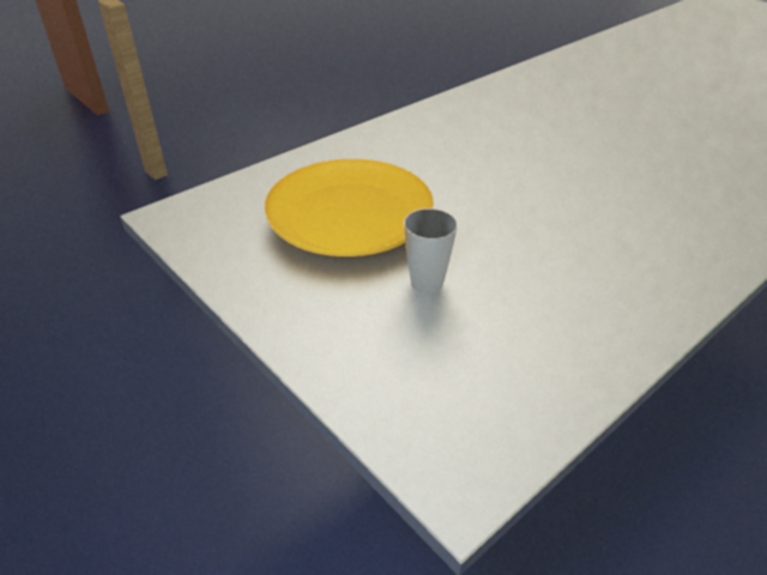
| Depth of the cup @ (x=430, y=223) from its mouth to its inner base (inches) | 4 |
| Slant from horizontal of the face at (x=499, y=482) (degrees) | 0 |
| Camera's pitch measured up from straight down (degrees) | 49 |
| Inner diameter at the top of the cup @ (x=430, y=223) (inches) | 3 |
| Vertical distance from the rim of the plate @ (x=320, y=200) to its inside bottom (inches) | 1 |
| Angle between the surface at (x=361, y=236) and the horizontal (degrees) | 0 |
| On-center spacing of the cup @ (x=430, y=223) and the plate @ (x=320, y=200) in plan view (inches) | 8 |
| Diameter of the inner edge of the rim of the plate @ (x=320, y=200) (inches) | 11 |
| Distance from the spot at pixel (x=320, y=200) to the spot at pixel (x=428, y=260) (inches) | 12 |
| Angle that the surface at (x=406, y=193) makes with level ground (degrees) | 21 |
